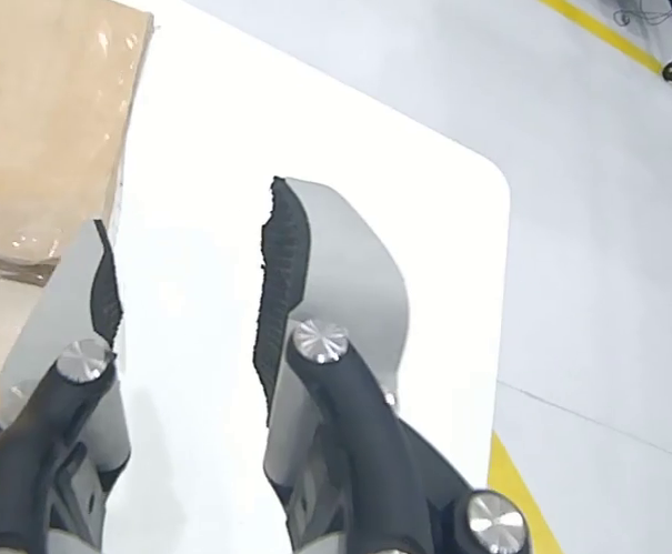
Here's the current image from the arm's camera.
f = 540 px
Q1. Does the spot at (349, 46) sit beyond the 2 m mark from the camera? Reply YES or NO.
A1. NO

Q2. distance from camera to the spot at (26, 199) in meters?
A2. 0.16 m

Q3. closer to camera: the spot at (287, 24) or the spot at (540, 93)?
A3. The spot at (287, 24)

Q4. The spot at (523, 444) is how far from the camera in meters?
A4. 1.26 m

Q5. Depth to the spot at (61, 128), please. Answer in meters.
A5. 0.17 m

